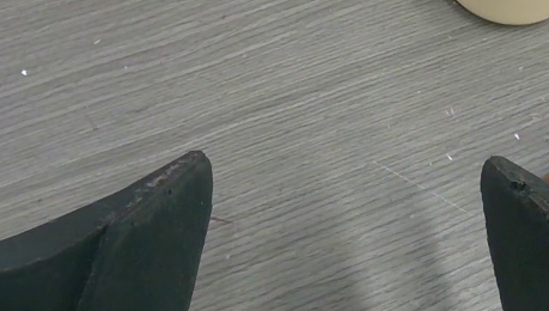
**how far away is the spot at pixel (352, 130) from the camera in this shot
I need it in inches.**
Approximately 9.5 in.

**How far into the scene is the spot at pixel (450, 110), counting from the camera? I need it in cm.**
Approximately 23.7 cm.

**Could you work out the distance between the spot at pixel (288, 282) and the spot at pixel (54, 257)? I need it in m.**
Approximately 0.151 m.

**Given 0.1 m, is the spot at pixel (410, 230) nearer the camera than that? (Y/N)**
N.

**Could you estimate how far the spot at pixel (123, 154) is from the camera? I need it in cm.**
Approximately 25.0 cm.

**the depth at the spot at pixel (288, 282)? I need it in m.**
Approximately 0.223 m.

